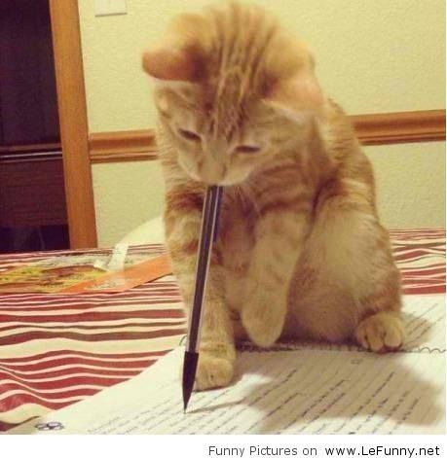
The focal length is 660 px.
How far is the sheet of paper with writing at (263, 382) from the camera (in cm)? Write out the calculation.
Opposite edges: (13, 417), (444, 417)
Real size ≈ 36.2 cm
Size in pixels = 444 - 13 = 431 px
Depth = focal length * real size / size in pixels = 660 * 36.2 / 431 = 55.4 cm
